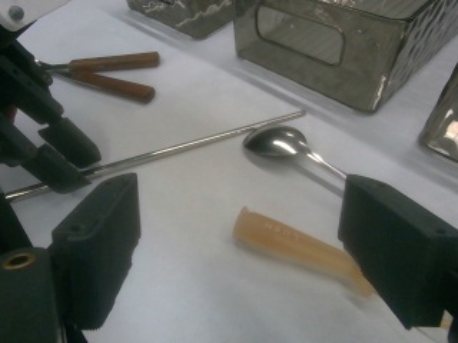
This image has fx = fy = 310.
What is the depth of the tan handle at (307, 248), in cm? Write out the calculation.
Real size ≈ 1.6 cm
Opposite edges: (301, 264), (312, 237)
Size in pixels = √((312 − 301)² + (264 − 237)²) = 29 px
Depth = focal length × real size / size in pixels = 310 × 1.6 / 29 = 17.1 cm
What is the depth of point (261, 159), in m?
0.231
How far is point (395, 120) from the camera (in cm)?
23.9
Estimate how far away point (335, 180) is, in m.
0.211
